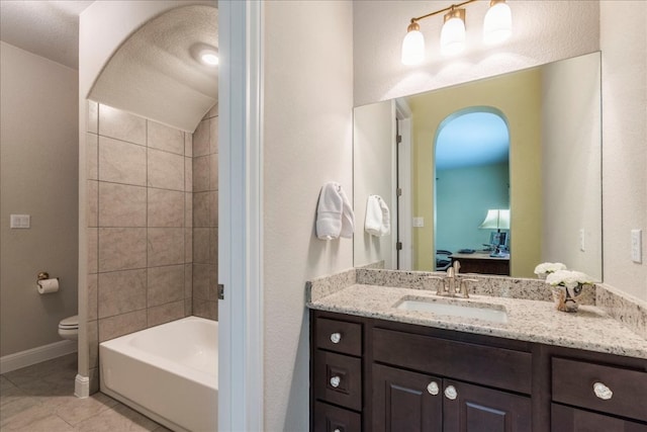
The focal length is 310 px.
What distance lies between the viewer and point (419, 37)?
62.2 inches

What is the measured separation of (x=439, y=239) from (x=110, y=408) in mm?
2306

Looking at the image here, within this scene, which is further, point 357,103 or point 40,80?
point 40,80

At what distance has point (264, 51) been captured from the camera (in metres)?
1.16

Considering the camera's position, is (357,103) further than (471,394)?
Yes

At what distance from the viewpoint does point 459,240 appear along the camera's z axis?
160 centimetres

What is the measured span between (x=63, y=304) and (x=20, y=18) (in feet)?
7.63

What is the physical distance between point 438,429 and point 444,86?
1.54 meters

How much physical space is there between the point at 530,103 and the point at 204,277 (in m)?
2.72

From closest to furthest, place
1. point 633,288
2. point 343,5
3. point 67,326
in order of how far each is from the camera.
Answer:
1. point 633,288
2. point 343,5
3. point 67,326

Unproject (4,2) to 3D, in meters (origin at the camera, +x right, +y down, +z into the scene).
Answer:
(-2.13, -1.42, 2.05)

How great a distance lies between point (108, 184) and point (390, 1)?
88.7 inches

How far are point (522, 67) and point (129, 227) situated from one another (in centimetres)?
274

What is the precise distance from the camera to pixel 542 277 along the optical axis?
1402mm

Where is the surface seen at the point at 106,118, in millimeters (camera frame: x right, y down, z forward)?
(-1590, -712, 2256)

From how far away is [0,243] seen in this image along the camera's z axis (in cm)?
245

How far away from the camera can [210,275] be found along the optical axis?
2.79 m

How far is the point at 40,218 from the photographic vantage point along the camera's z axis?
8.83 feet

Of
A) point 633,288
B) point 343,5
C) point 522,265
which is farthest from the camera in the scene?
point 343,5

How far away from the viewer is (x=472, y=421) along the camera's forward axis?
1.05m

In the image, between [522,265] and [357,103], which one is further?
[357,103]

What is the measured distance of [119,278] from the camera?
2318 millimetres

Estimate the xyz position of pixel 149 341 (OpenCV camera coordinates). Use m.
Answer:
(-1.36, 0.98, 2.40)
